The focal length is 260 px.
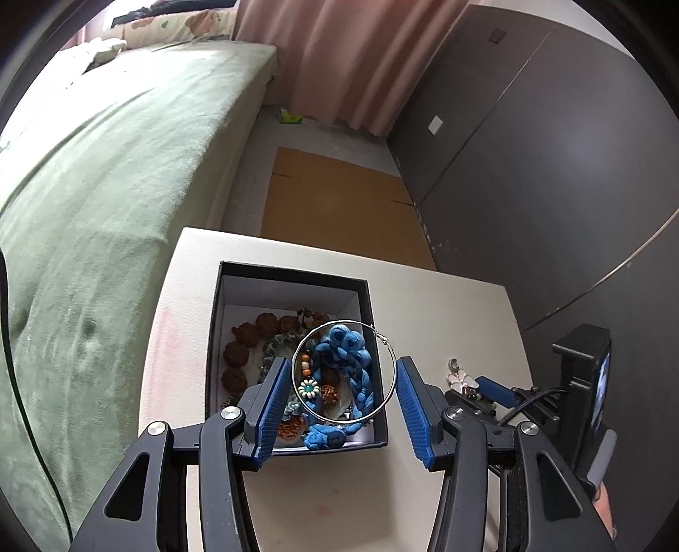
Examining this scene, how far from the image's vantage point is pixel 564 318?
0.487 metres

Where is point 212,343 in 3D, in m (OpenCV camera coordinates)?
(-0.072, 0.027, 0.132)

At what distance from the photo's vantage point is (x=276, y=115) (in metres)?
1.220

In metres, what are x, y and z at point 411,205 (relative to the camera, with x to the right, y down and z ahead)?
(0.336, -0.435, 1.178)

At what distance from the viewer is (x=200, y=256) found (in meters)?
0.209

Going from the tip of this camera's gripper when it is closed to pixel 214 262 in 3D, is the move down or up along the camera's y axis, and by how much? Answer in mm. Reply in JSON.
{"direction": "up", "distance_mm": 64}

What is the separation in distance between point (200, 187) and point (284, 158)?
85.1cm

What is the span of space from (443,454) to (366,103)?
157.4 centimetres

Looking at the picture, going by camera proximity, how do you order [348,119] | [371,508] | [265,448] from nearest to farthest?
1. [265,448]
2. [371,508]
3. [348,119]

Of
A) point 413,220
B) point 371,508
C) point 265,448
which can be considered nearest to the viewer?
point 265,448

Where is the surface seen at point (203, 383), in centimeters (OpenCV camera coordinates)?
(-9.9, 6.3, 16.2)

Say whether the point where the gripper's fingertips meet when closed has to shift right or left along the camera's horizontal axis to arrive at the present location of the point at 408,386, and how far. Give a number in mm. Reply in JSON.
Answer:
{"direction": "right", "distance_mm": 27}

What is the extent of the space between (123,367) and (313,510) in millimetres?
178

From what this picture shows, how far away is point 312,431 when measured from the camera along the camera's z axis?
13.7cm

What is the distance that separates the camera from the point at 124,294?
0.167 meters

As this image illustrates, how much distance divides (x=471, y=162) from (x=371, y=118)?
77.1 cm

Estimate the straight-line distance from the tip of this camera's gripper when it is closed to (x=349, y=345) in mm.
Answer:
38

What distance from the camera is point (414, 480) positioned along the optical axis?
0.585 ft

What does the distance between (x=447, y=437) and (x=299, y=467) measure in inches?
5.25

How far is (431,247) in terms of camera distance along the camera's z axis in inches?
41.43

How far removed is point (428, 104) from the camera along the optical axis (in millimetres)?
1052

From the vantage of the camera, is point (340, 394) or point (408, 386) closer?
point (408, 386)

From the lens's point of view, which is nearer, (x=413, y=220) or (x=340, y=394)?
(x=340, y=394)

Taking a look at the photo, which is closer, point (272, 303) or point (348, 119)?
point (272, 303)

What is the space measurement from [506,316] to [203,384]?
377 millimetres

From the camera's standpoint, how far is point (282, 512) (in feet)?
0.443

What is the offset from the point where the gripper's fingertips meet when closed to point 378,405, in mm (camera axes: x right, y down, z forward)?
(23, 32, 18)
